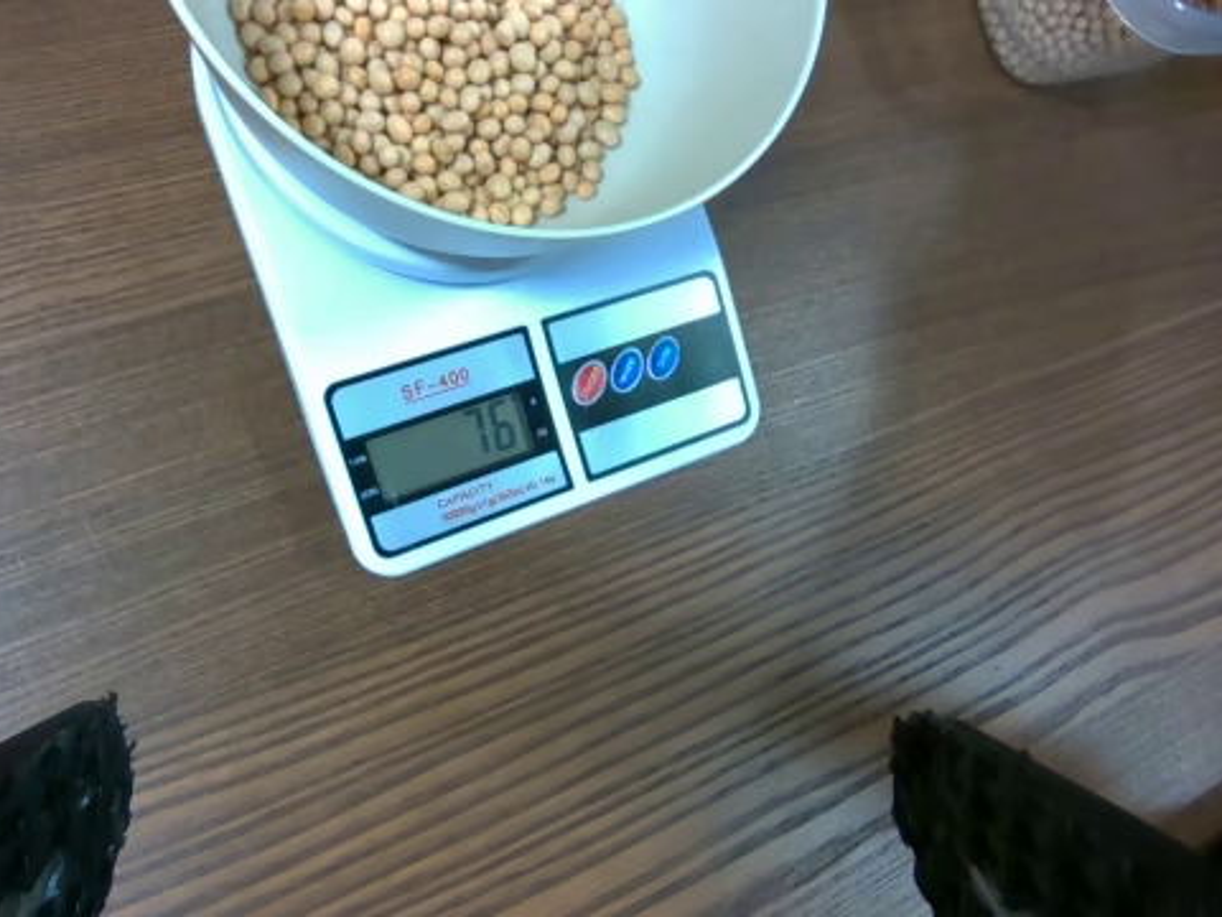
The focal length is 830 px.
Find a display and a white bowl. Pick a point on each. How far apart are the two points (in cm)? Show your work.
Display: pixel (446, 447), depth ≈ 25.7 cm
White bowl: pixel (724, 49), depth ≈ 23.5 cm
Gap in the image plane ≈ 13.9 cm
Depth gap = 25.7 - 23.5 = 2.2 cm
Total distance = √(gap in the image plane² + depth gap²) = √(13.9² + 2.2²) = 14.1 cm
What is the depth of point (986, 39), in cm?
36.2
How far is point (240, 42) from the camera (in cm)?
21.8
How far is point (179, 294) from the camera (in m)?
0.254
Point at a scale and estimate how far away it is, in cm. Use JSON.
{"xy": [515, 390], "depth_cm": 26.4}
